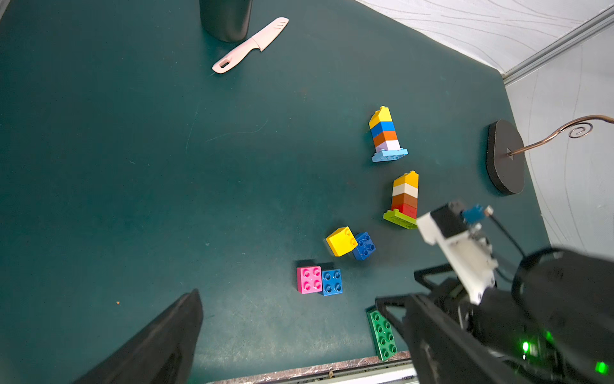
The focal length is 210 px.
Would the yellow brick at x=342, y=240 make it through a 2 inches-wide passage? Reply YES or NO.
YES
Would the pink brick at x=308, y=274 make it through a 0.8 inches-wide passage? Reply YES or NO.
NO
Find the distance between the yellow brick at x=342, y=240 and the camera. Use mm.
roughly 326 millimetres
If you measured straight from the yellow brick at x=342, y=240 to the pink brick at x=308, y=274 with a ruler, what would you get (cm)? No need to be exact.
roughly 7 centimetres
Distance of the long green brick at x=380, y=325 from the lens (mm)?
roughly 331 millimetres
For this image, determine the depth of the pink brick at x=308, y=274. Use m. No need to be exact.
roughly 0.31 metres
